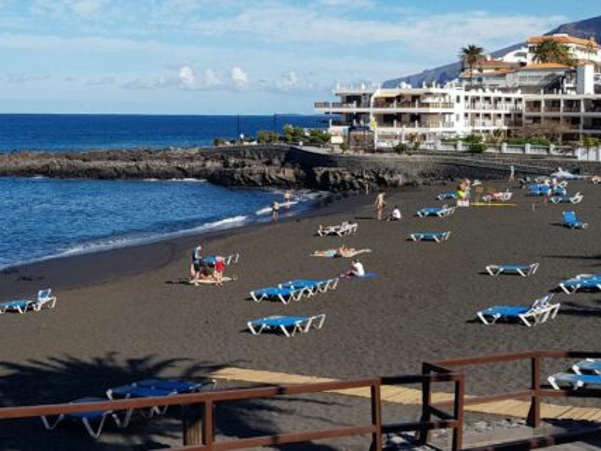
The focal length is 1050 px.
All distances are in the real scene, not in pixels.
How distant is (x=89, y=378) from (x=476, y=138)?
6128cm

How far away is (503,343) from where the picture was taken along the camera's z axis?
59.0ft

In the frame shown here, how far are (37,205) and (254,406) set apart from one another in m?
49.1

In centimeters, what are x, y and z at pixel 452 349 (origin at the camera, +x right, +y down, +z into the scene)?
(249, 203, 1760)

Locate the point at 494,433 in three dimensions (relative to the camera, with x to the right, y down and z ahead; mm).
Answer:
(1767, 1897, 9809)

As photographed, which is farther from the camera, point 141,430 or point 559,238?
point 559,238

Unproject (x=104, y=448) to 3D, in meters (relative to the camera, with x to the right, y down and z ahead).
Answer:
(-2.24, 2.56, 11.93)

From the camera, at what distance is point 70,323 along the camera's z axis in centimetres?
2149

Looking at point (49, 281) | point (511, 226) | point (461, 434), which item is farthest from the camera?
point (511, 226)

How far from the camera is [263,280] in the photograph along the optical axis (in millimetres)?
27110

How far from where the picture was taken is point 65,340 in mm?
19525

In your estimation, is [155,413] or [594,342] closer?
[155,413]

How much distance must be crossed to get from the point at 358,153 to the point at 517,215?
32.1m

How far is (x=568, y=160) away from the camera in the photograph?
2530 inches

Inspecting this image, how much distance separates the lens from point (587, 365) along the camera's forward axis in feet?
45.9

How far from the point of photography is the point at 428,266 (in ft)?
92.8

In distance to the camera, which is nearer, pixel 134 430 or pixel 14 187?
pixel 134 430

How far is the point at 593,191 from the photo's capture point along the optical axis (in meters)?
51.7

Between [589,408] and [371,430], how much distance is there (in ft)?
18.1

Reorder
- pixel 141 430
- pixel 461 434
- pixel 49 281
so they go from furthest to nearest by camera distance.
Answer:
pixel 49 281, pixel 141 430, pixel 461 434

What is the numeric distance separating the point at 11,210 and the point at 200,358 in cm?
4262

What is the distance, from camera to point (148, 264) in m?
33.5

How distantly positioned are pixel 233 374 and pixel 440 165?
53.7m
